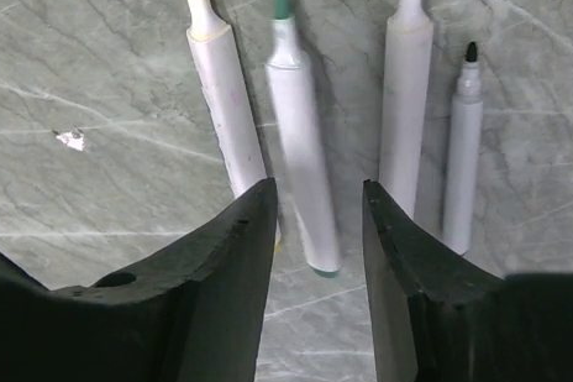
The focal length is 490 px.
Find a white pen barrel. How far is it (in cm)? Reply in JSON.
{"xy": [290, 84], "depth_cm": 14.0}
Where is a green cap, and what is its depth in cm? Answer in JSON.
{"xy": [282, 3], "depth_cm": 13.1}
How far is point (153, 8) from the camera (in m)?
0.135
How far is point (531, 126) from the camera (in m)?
0.156
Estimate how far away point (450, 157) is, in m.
0.164
